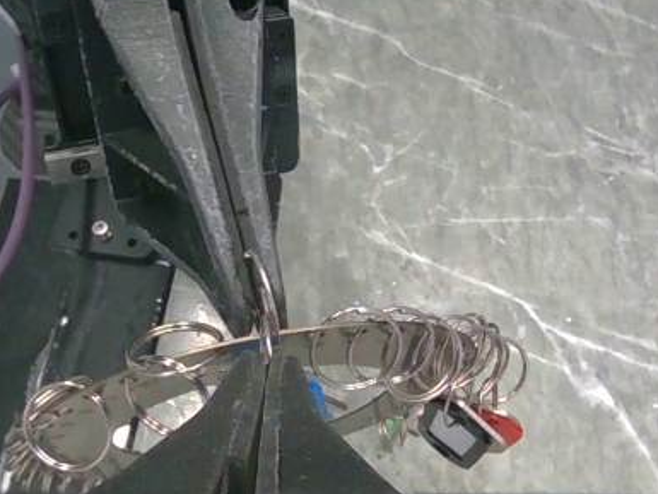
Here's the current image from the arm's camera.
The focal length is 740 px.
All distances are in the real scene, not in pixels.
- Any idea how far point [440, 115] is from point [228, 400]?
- 42.4 cm
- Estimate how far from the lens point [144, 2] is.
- 17.6 cm
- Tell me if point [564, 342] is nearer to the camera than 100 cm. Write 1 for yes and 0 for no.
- 1
